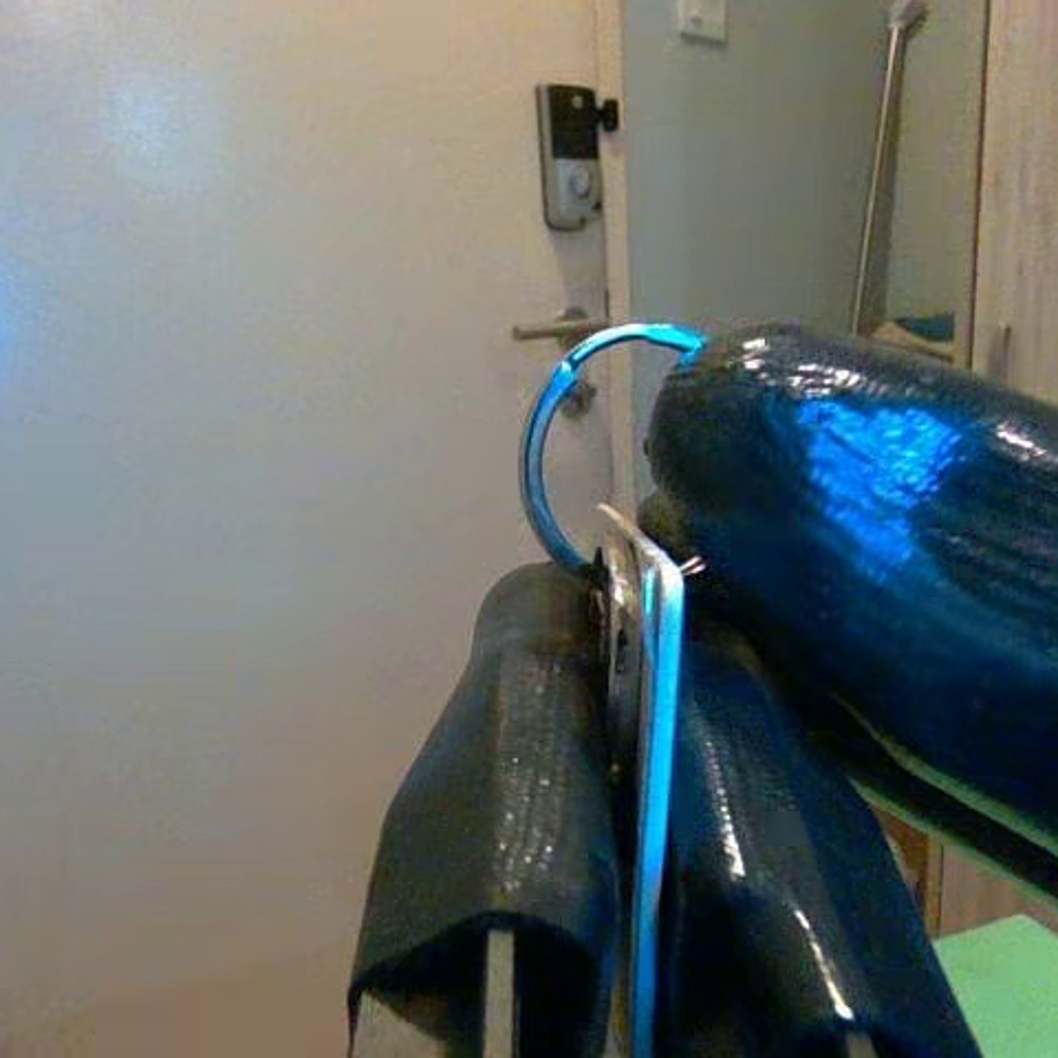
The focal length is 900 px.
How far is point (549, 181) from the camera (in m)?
0.90
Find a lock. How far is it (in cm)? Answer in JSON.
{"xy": [567, 155], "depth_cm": 90.2}
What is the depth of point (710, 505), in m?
0.08
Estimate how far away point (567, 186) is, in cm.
90.8
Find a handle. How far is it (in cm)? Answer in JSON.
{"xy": [558, 331], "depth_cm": 92.3}
